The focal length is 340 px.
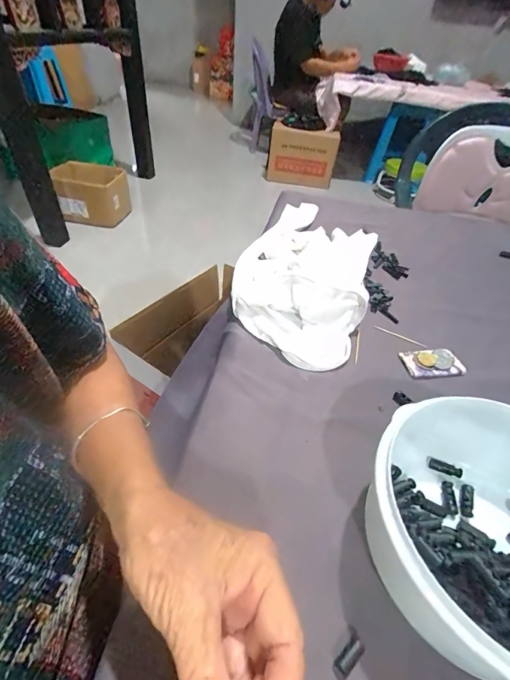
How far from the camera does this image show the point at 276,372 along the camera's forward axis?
1.197 ft

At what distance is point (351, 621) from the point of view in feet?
0.709

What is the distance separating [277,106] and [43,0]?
1.431m

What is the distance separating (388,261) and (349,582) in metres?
0.443

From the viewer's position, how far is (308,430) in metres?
0.313

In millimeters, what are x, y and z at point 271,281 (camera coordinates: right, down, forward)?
(21, -75, 436)

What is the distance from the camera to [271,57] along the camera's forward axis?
7.551 feet

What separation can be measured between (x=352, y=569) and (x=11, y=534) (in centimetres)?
21.4

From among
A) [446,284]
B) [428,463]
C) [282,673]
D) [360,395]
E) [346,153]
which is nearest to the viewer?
[282,673]

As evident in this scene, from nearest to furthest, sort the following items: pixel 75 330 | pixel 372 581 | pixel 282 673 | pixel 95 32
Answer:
1. pixel 282 673
2. pixel 372 581
3. pixel 75 330
4. pixel 95 32

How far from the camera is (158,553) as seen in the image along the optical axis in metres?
0.171

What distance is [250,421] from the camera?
0.319m

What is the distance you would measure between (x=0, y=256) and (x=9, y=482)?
131 mm

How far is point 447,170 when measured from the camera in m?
0.816

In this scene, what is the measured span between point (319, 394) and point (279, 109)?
2.394m

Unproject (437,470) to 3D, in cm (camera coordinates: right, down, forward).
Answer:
(15.5, 11.1, 28.9)

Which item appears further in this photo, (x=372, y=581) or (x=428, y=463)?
(x=428, y=463)

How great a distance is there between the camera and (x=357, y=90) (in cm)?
185.1

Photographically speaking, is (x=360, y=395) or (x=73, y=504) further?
(x=360, y=395)

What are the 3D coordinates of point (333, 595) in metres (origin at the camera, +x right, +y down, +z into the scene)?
(0.052, 0.168, 0.225)

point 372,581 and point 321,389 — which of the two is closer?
point 372,581

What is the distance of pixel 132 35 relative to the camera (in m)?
1.570

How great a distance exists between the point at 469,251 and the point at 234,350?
42.6 cm
